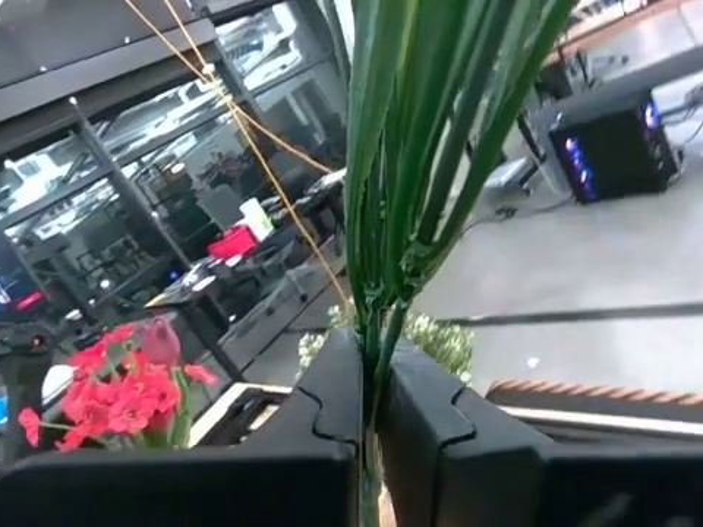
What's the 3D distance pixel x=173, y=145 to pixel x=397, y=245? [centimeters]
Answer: About 422.9 centimeters
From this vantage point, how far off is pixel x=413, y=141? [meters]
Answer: About 0.079 meters
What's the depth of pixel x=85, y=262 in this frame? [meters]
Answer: About 3.394 meters
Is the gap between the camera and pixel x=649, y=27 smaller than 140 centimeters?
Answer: No
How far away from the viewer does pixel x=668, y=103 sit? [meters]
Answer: About 2.595 meters
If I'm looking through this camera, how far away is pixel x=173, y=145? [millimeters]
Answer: About 3913 millimeters
